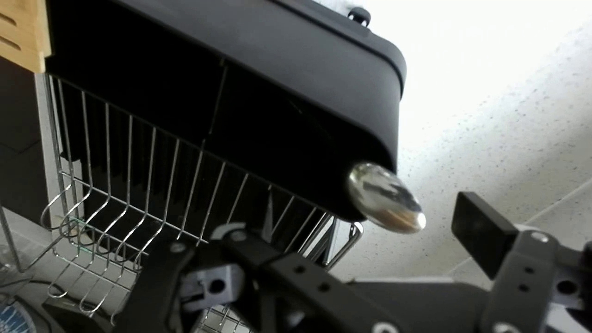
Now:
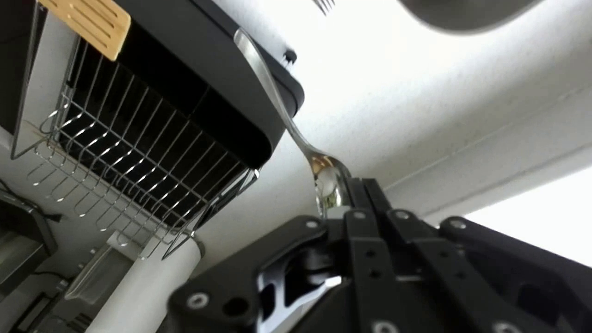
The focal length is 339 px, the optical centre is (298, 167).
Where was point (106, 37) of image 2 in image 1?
[10, 24]
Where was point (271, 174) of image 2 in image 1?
hidden
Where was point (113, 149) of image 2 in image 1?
[140, 230]
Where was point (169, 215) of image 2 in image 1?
hidden
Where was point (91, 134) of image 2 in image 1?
[109, 217]
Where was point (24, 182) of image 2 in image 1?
[77, 285]
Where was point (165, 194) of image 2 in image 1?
hidden
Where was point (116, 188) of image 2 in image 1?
hidden
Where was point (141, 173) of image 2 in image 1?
hidden
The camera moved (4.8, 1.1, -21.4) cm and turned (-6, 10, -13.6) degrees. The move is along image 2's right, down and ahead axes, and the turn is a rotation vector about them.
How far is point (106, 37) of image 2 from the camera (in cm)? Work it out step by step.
In image 1: (10, 24)
Lens distortion: small
Without the rotation = (10, 24) rotated by (6, -10, 13.6) degrees = (-76, -143)
Parallax in x = -76 − 106 = -182 px
Pixels from centre = -76 − 298 = -374 px
Depth = (focal length × move right − pixels from centre × move ahead) / parallax = (339 × 4.8 − (-374) × (-21.4)) / (-182) = (1627.2 − 8003.6) / (-182) = -6376.4 / (-182) = 35.0 cm
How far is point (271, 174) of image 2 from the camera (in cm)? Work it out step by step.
In image 1: hidden, so can't triangulate
Depth by eye ≈ 67.8 cm
